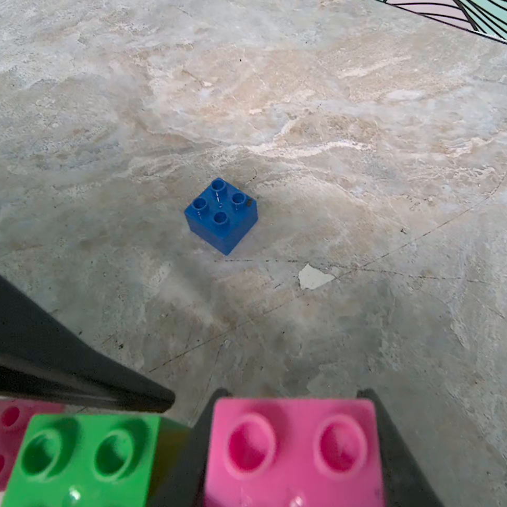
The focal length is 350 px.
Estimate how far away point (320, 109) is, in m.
0.300
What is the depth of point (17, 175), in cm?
24.8
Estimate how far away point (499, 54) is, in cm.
35.7
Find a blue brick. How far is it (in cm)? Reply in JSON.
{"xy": [222, 213], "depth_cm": 20.9}
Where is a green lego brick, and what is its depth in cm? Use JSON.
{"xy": [94, 463], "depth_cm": 7.7}
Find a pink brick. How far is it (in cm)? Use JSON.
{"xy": [295, 452], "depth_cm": 6.5}
